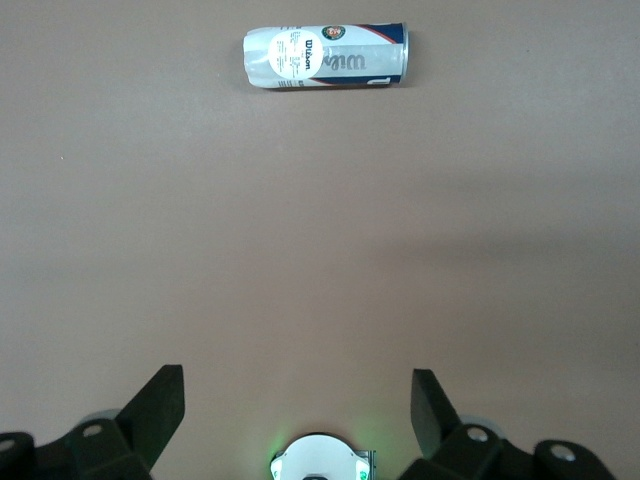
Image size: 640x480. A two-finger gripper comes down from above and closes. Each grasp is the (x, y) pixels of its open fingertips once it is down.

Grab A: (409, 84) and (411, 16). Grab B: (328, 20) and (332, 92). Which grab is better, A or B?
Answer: B

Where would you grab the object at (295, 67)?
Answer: [[325, 20], [326, 92]]

